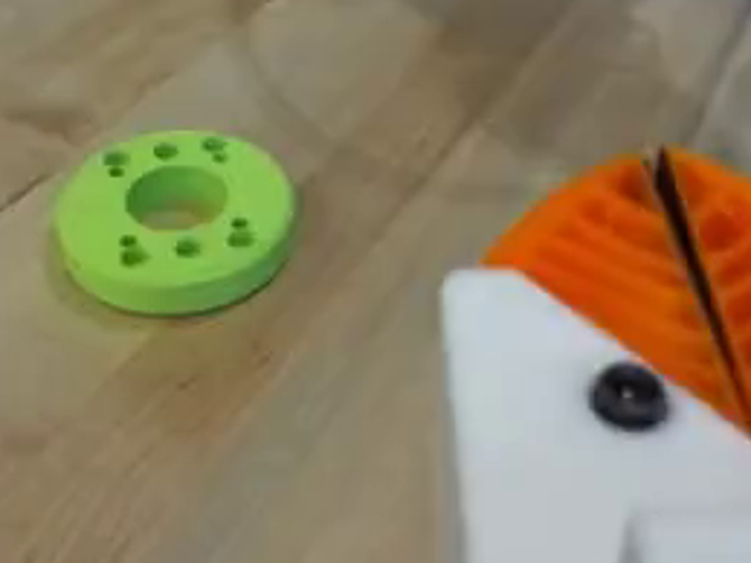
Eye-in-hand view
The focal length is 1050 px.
**Question:** Find the true width of the lime-green disc. Tell me briefly.
**Answer:** My estimate is 3.4 inches.

**Question:** How far away from the viewer does the lime-green disc sit? Tell me briefly.
**Answer:** Its depth is about 16.4 inches.

